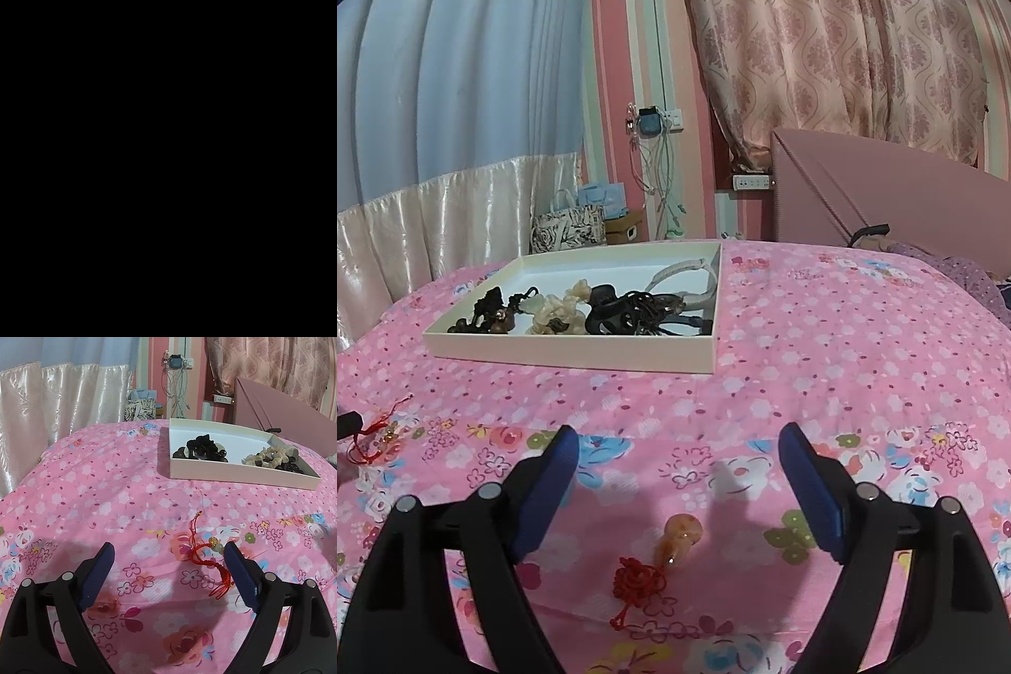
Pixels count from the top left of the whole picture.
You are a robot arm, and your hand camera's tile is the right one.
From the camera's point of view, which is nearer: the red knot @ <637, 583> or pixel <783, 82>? the red knot @ <637, 583>
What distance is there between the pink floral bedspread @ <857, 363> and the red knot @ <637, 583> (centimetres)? approximately 22.1 centimetres
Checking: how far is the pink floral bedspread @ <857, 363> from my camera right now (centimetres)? approximately 22.7 centimetres
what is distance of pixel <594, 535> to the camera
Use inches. approximately 5.3 inches
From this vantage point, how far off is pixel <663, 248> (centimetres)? approximately 43.6 centimetres
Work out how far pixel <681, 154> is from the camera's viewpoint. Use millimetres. approximately 1127 millimetres
